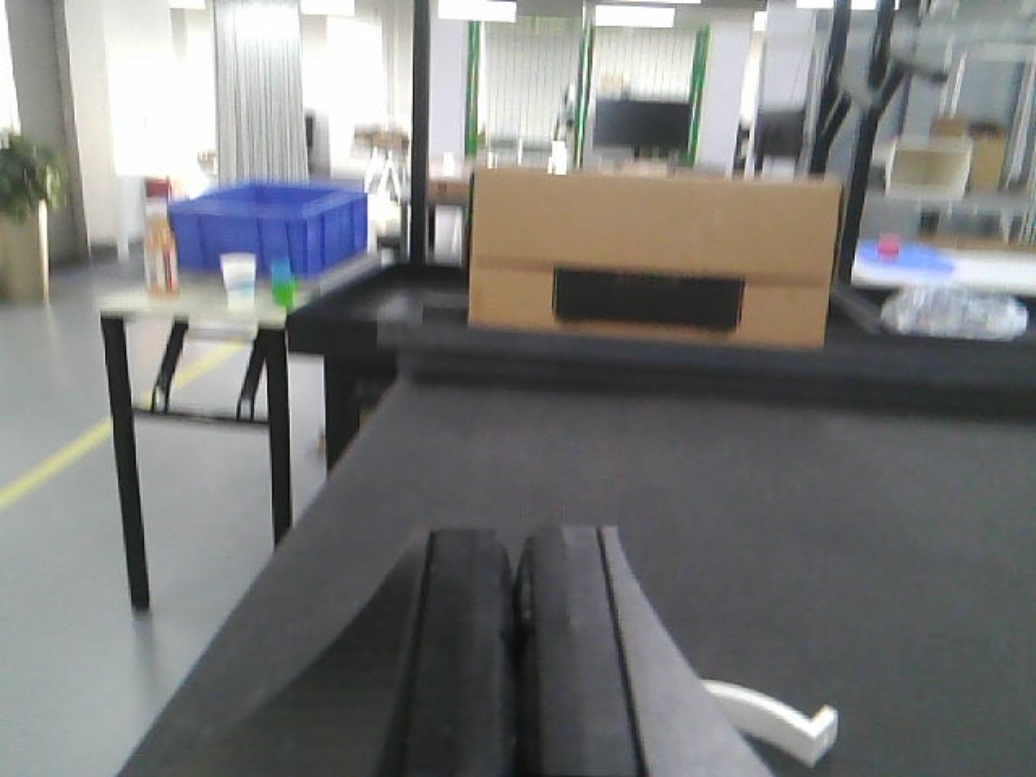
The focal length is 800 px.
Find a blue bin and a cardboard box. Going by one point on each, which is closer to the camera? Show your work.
Blue bin: at (308, 225), depth ≈ 167.7 cm
Cardboard box: at (585, 251), depth ≈ 103.6 cm
Depths: 103.6 < 167.7
Answer: cardboard box
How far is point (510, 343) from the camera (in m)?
1.042
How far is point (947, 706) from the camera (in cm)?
51.1
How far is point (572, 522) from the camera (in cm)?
70.4
